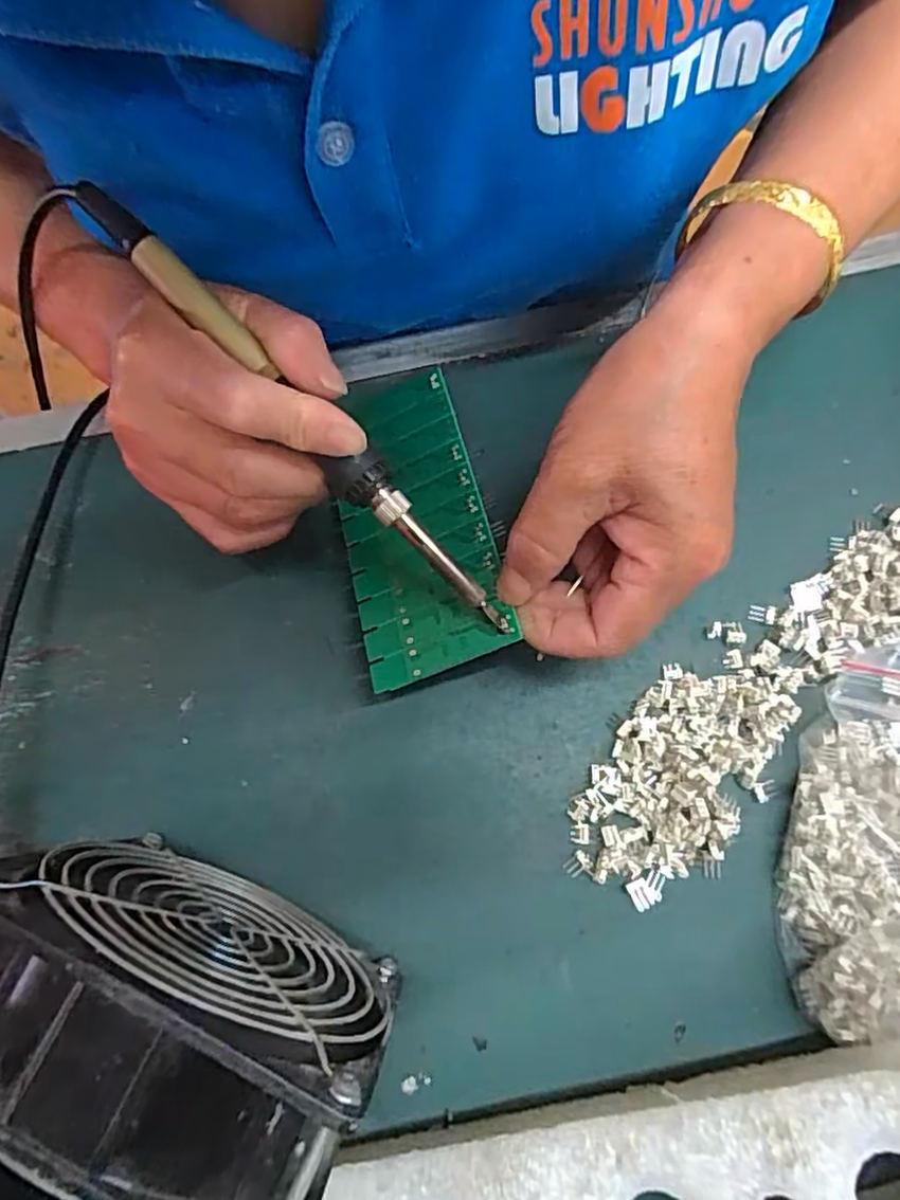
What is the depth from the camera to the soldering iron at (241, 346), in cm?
23.9
